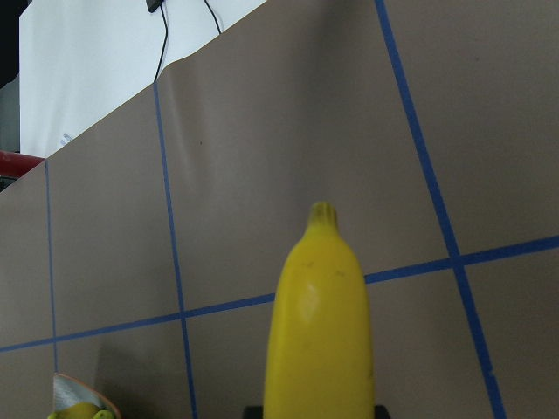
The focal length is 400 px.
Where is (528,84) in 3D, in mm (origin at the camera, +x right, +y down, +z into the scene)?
(226, -112, 364)

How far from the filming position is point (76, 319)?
787mm

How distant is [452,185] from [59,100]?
1121 mm

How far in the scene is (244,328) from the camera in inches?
21.07

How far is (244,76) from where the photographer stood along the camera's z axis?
57.4cm

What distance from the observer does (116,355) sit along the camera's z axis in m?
0.699

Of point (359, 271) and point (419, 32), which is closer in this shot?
point (359, 271)

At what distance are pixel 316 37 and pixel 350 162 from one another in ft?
0.564

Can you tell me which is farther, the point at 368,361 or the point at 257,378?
the point at 257,378

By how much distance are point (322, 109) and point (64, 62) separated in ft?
3.194

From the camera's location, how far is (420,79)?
42.3cm

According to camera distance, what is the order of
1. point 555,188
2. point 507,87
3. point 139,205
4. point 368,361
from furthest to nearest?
point 139,205 → point 507,87 → point 555,188 → point 368,361

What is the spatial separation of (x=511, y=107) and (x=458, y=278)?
6.51 inches

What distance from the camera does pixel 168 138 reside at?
66.5 centimetres

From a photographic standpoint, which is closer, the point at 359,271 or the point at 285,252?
the point at 359,271

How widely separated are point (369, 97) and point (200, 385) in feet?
1.479

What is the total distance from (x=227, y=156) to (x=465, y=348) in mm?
383

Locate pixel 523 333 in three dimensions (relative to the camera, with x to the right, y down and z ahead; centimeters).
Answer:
(21.2, 10.9, 34.9)

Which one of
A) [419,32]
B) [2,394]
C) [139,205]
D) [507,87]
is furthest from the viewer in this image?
[2,394]

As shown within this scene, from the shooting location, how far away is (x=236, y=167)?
0.569m

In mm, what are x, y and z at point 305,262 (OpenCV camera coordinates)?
(9, 19, 142)

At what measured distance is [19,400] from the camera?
90.2 centimetres

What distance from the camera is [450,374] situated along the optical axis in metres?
0.382
